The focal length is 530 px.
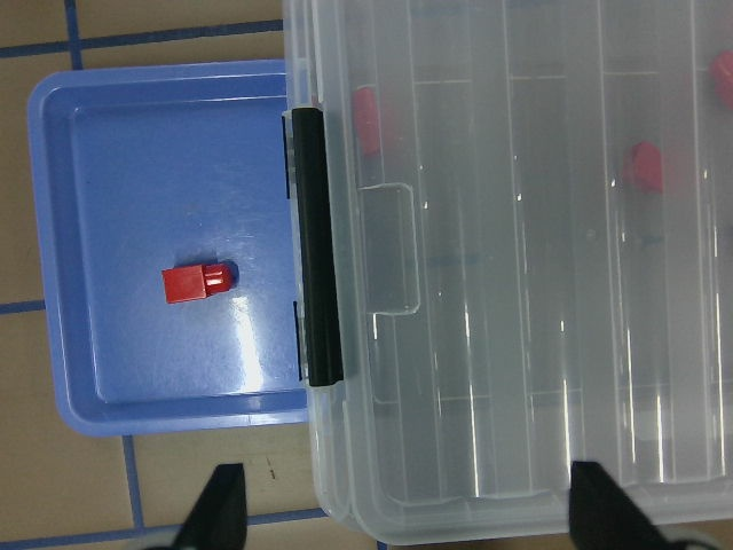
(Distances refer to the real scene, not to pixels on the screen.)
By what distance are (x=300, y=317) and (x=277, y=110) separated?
0.800 ft

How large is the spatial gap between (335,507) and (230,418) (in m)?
0.191

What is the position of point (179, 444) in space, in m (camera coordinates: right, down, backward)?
(-0.190, 0.168, -0.524)

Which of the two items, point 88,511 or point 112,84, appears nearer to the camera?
point 112,84

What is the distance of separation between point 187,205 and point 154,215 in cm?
3.3

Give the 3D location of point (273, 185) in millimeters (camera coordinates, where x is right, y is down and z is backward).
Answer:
(-95, -86, -511)

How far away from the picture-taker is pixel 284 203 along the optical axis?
512 mm

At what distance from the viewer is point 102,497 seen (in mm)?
526

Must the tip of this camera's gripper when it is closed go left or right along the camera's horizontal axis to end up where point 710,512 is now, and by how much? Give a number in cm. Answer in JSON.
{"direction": "right", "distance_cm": 19.3}

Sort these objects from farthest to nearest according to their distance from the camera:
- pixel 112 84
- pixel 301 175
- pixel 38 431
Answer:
1. pixel 38 431
2. pixel 112 84
3. pixel 301 175

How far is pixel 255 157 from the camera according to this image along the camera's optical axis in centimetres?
50.9

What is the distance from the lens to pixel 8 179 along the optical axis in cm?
50.5

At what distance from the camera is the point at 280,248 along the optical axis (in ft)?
1.689

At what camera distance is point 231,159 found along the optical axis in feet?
1.669

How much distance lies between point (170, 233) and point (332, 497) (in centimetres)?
30.0

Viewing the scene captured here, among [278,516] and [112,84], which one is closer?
[112,84]

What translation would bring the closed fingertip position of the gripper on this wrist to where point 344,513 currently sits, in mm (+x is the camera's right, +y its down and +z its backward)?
(-30, 99, -188)

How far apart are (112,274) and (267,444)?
22.4 cm

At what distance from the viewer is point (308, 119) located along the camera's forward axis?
0.336 meters

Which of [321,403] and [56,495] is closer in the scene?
[321,403]

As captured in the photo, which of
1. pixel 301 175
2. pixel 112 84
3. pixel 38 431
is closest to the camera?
pixel 301 175

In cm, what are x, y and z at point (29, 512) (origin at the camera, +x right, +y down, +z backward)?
(-34.2, 23.8, -52.5)

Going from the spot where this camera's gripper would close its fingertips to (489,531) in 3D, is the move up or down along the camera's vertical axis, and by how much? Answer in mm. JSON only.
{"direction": "down", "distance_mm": 110}

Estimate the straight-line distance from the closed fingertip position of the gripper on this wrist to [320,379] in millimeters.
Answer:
187

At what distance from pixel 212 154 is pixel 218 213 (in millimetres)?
57

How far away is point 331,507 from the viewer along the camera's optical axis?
347 mm

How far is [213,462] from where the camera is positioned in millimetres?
526
